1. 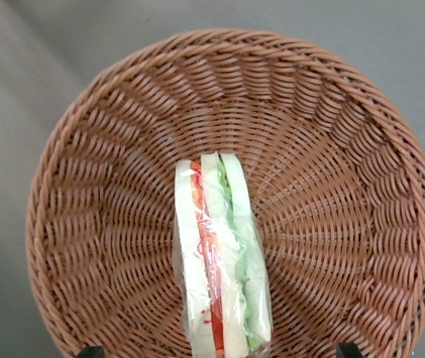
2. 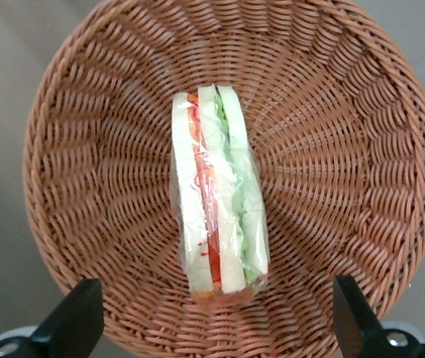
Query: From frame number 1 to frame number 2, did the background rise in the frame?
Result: Yes.
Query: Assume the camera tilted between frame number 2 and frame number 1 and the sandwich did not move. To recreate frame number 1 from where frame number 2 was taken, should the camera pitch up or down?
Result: Up.
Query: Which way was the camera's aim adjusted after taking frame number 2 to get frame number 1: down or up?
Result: Up.
